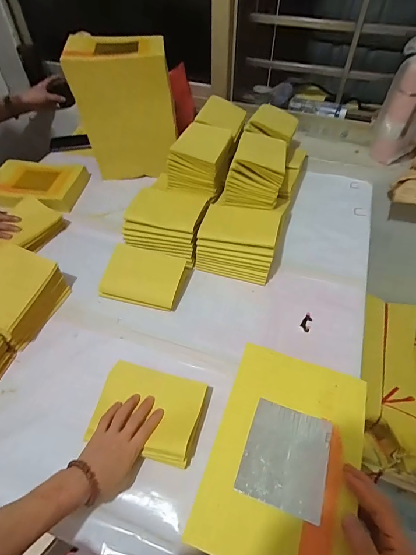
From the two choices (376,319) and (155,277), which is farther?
(376,319)

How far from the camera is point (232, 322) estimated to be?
2.321ft

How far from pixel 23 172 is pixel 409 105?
1.043 meters

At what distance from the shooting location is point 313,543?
1.056ft

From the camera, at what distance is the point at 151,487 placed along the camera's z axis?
0.502m

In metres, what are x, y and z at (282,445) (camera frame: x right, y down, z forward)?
(0.085, 0.190, 0.381)

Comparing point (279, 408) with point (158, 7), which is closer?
point (279, 408)

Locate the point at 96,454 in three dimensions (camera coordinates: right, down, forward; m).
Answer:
(-0.160, 0.253, 0.480)

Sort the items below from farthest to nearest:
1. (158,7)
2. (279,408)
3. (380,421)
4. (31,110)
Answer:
(31,110)
(158,7)
(380,421)
(279,408)

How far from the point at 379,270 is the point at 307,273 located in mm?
766

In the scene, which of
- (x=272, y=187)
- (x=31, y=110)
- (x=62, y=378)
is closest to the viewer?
(x=62, y=378)

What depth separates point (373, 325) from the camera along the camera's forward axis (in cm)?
120.3

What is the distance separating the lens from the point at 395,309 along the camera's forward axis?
1.244 metres

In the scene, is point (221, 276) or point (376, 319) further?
point (376, 319)

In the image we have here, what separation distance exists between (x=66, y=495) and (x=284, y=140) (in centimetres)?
80.1

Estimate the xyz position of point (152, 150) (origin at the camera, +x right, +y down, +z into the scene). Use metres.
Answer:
(-0.156, -0.361, 0.951)

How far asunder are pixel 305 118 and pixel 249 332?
72.6 cm

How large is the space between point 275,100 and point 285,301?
0.762 m

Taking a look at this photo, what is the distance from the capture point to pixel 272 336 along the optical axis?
651mm

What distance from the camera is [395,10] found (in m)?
1.943

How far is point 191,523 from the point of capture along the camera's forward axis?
0.333 m

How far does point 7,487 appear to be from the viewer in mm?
547

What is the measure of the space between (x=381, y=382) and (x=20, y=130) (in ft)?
5.163
